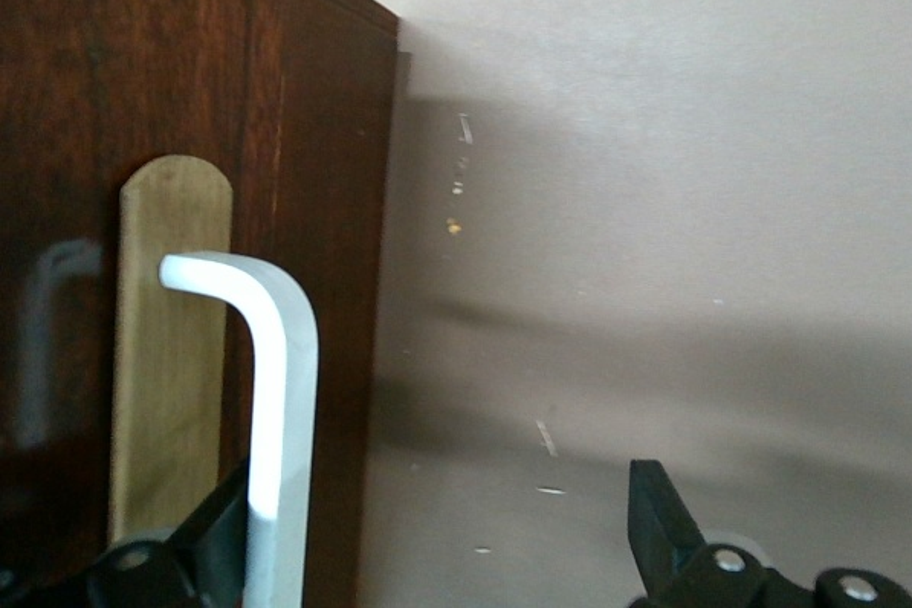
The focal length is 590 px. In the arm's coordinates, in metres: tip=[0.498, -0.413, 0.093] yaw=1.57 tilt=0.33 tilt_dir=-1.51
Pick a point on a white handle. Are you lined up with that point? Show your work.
White handle: pixel (278, 396)
Going straight down, the gripper lands at: (545, 363)
Error right in the picture ~ -0.021 m
Error up in the picture ~ 0.036 m (measured parallel to the ground, though from here the point appears below the landing spot)
Picture right, in the arm's axes = (cos(yaw), sin(yaw)) = (cos(1.57), sin(1.57)) = (0.001, 1.000)
Picture up, in the arm's axes = (-sin(yaw), cos(yaw)) = (-1.000, 0.001)
Move = error right * picture right + error up * picture up = -0.021 * (0.001, 1.000) + 0.036 * (-1.000, 0.001) = (-0.036, -0.021) m
New position = tip + move = (0.498, -0.413) + (-0.036, -0.021) = (0.462, -0.434) m
Length of the move = sqrt((-0.036)**2 + (-0.021)**2) = 0.042 m
Lined up (within 0.02 m)? 0.042 >= 0.02, so no
